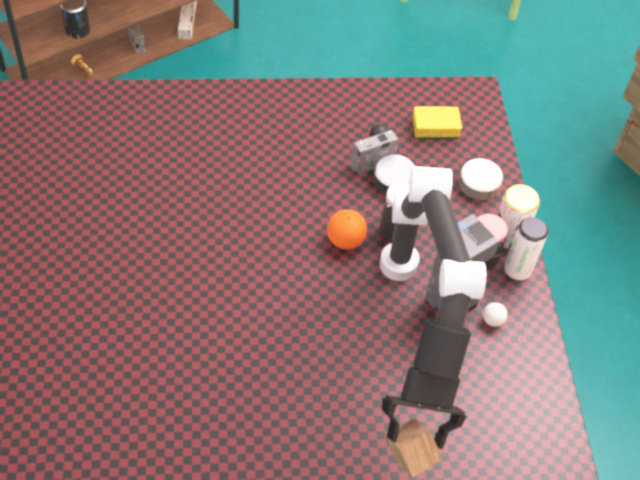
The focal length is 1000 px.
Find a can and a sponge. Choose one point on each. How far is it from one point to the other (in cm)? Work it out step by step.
Can: at (391, 171), depth ≈ 197.2 cm
Sponge: at (436, 123), depth ≈ 205.5 cm
Gap in the image plane ≈ 14.4 cm
Depth gap = 205.5 - 197.2 = 8.3 cm
Total distance = sqrt(gap in the image plane^2 + depth gap^2) = sqrt(14.4^2 + 8.3^2) = 16.6 cm
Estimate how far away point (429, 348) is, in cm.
143.1
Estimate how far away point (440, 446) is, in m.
1.476
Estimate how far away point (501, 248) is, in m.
1.838
